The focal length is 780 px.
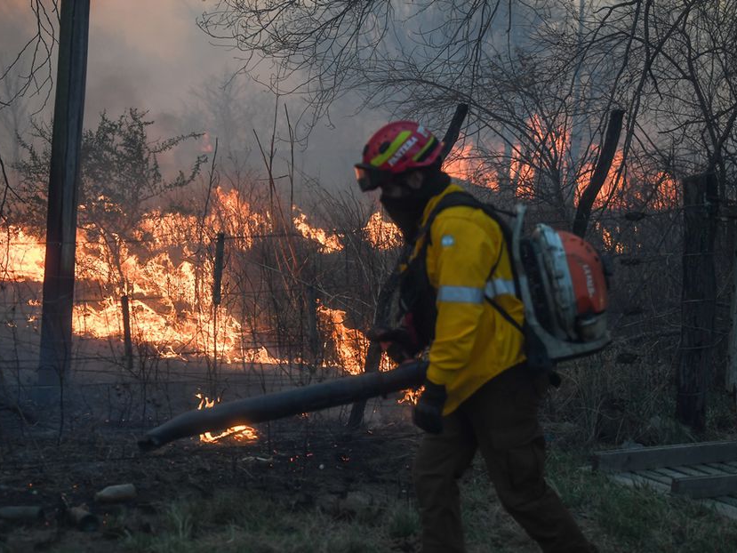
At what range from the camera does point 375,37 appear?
8.91 meters

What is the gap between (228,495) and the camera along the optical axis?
14.8ft

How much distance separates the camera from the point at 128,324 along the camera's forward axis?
7475 mm

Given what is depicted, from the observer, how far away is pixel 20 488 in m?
4.52

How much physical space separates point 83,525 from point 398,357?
1.85m

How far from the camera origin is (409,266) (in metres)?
3.44

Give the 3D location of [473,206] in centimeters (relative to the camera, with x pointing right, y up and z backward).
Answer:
(43, 29, -322)

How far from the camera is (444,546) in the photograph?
329 centimetres

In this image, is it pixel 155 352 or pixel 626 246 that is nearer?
pixel 155 352

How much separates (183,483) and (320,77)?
4560mm

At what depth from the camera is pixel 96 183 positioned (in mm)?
17039

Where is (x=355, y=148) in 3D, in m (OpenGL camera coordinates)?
(-0.90, 8.64, -52.15)

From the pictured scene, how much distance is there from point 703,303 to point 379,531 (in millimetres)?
3527

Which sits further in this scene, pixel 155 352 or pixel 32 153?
pixel 32 153

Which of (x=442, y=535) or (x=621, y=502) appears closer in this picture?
(x=442, y=535)

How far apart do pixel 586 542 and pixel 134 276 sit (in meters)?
8.43

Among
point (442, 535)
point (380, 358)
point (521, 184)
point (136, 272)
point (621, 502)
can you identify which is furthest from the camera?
point (136, 272)

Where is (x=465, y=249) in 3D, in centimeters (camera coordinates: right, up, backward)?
(38, 11, -304)

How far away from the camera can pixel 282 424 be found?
20.9 feet

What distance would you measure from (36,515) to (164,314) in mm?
5915

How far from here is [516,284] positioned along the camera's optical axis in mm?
3279

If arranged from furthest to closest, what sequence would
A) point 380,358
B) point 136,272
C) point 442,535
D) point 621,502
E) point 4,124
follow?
point 4,124
point 136,272
point 380,358
point 621,502
point 442,535

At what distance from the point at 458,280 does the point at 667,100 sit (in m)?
8.18
